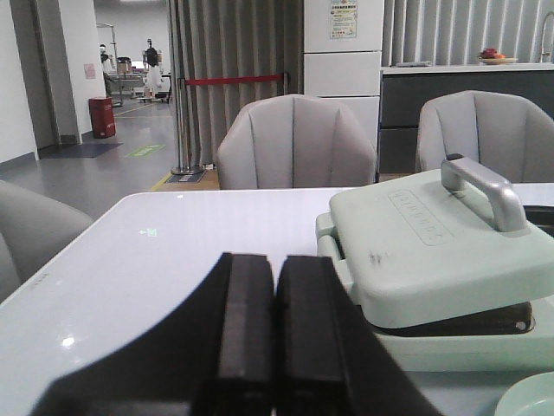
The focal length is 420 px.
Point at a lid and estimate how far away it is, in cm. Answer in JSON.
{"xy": [435, 253], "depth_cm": 36.3}
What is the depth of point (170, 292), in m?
0.538
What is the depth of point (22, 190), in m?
0.734
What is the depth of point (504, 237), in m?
0.358
